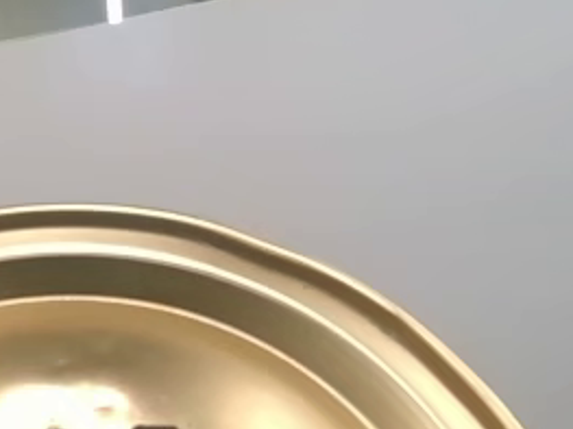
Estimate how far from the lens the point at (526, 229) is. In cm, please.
38.3 cm.

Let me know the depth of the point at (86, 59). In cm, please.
42.2 cm.

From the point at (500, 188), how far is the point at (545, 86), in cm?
7.1 cm.

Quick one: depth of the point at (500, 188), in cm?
39.6 cm.

